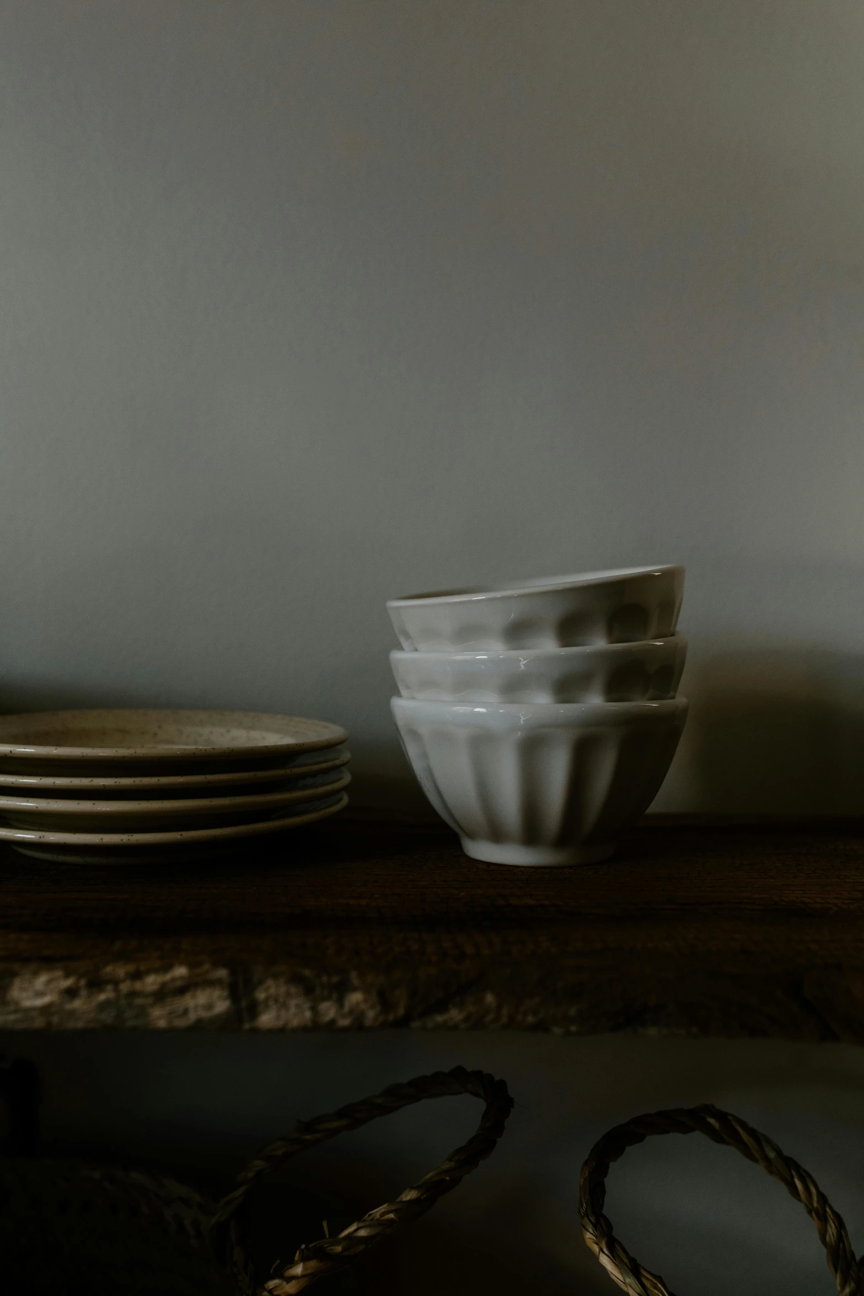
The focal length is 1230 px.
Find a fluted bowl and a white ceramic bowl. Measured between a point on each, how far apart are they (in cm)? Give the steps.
Fluted bowl: pixel (546, 674), depth ≈ 57.3 cm
White ceramic bowl: pixel (539, 772), depth ≈ 57.8 cm
Difference in the image plane ≈ 4.6 cm
Depth difference = 57.8 − 57.3 = 0.5 cm
Total distance = √(difference in the image plane² + depth difference²) = √(4.6² + 0.5²) = 4.6 cm
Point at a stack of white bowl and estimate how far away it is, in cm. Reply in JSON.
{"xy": [543, 709], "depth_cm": 57.0}
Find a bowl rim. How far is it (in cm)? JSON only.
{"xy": [548, 709], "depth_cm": 57.0}
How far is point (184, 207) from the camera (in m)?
0.748
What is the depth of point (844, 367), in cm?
76.1
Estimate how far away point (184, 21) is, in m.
0.748
